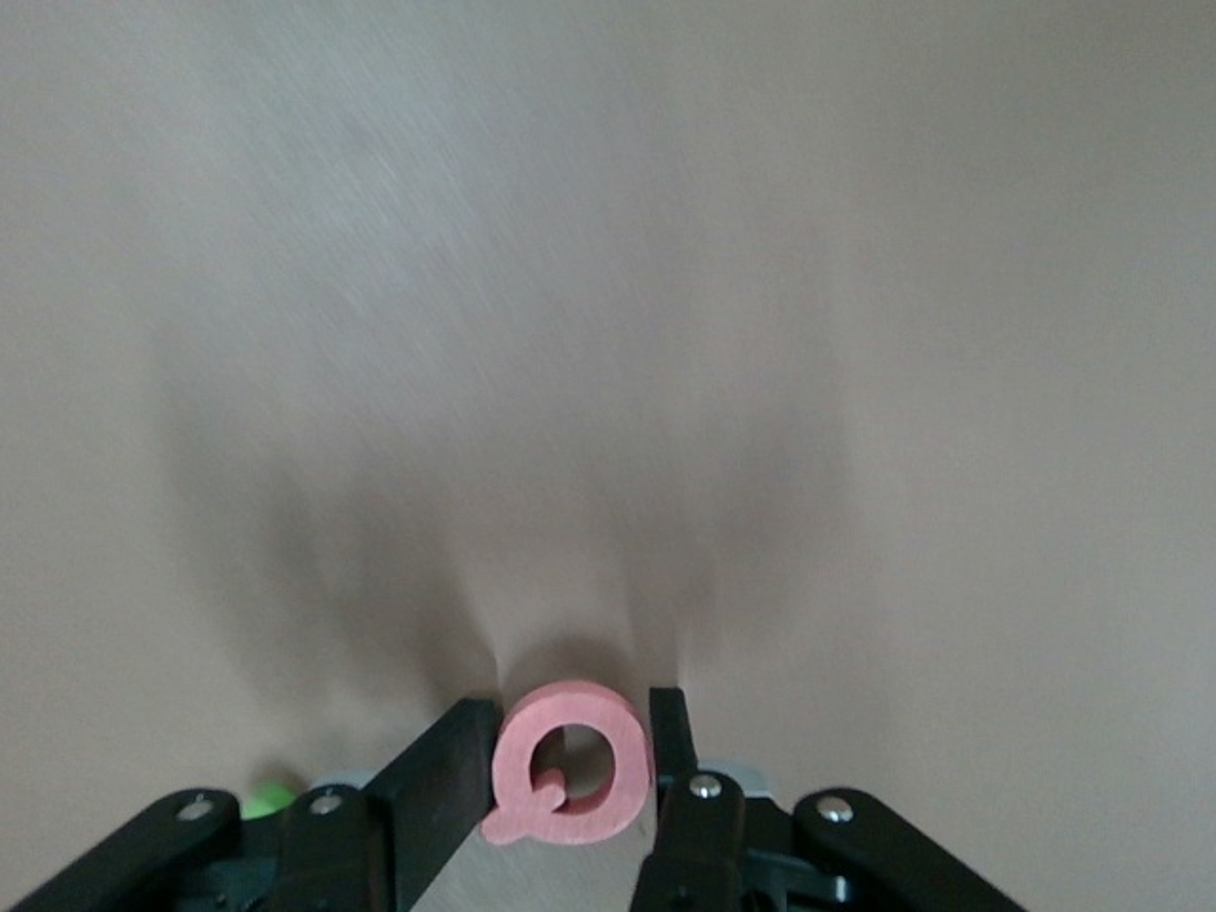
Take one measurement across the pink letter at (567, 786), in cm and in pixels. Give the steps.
Physical size: about 3.3 cm
Opposite edges: (567, 683), (567, 844)
Size in pixels = 844 - 683 = 161 px
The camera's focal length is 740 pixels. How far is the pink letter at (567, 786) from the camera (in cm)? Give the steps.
Depth = focal length * physical size / size in pixels = 740 * 3.3 / 161 = 15.2 cm
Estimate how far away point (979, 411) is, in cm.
16.9
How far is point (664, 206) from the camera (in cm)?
15.8
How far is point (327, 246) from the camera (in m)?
0.150
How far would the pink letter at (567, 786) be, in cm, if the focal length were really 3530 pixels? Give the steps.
Depth = focal length * physical size / size in pixels = 3530 * 3.3 / 161 = 72.4 cm
